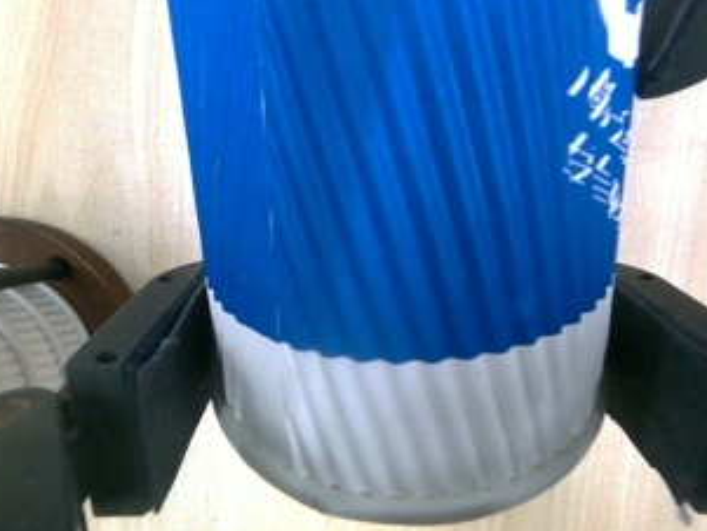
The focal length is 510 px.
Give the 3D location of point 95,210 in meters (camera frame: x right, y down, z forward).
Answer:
(-0.095, -0.020, 0.186)

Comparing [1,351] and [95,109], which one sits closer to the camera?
[1,351]

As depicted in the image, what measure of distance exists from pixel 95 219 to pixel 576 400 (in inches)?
6.90

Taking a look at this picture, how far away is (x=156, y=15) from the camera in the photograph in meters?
0.180

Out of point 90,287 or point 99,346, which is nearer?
point 99,346

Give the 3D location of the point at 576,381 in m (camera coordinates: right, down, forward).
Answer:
(0.029, 0.015, 0.066)

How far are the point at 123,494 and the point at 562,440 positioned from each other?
0.059 metres

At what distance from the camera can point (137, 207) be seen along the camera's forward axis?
0.609ft

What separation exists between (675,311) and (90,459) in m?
0.080

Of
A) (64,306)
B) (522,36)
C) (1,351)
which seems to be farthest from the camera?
(64,306)

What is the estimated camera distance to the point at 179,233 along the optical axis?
7.34 inches

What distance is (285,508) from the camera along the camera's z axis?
0.195m

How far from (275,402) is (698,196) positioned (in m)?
0.185

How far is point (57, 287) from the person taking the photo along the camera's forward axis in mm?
174

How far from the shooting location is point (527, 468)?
6.4cm

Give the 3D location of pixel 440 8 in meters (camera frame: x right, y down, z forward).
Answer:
(0.008, -0.024, 0.047)

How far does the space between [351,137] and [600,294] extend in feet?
0.124

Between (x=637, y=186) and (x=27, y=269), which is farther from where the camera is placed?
(x=637, y=186)

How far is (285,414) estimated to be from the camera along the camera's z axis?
6.1 cm

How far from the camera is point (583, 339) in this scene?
64 mm

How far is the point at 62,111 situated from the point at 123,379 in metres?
0.161

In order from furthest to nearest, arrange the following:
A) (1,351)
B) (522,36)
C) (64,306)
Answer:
1. (64,306)
2. (1,351)
3. (522,36)

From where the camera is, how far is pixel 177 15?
5.6 cm
